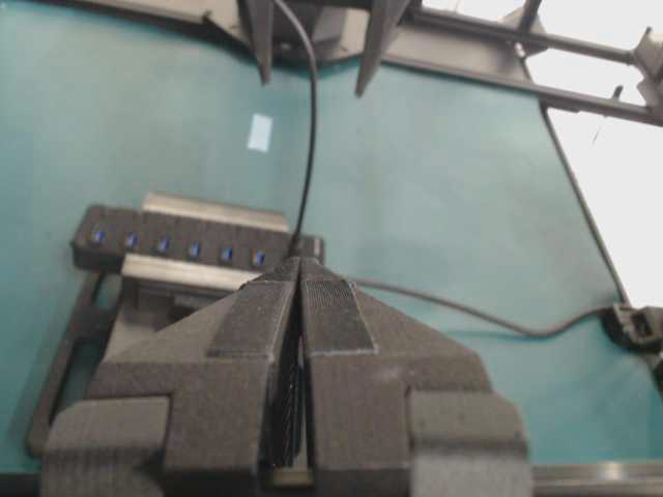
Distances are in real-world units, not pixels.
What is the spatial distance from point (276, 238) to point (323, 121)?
0.263 meters

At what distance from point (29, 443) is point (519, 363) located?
337mm

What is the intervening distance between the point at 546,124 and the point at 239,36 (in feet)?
1.225

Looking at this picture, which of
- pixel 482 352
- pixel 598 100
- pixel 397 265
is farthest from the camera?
pixel 598 100

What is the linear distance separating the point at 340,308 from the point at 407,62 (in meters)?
0.748

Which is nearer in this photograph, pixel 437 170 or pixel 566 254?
pixel 566 254

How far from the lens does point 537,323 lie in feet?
1.736

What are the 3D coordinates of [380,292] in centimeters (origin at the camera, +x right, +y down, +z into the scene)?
(4.8, 3.8, 51.9)

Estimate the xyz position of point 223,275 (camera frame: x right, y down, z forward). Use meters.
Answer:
(-0.062, 0.021, 0.422)

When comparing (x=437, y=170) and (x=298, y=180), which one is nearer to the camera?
(x=298, y=180)

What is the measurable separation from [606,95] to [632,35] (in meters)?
0.218

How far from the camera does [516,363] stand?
0.492m

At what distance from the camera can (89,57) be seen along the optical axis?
689 mm

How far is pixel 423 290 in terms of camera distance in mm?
531

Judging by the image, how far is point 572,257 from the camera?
603 millimetres

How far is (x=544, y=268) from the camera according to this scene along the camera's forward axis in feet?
1.907

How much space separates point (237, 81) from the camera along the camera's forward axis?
712mm

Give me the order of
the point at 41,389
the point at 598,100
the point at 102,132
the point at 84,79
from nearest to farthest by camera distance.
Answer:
the point at 41,389, the point at 102,132, the point at 84,79, the point at 598,100

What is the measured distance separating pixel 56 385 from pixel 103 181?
20.9 cm

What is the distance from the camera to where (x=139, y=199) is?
21.44 inches

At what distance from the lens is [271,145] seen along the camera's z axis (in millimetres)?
636

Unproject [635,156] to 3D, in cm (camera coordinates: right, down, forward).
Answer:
(36.8, -10.2, 76.6)

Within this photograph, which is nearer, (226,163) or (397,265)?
(397,265)
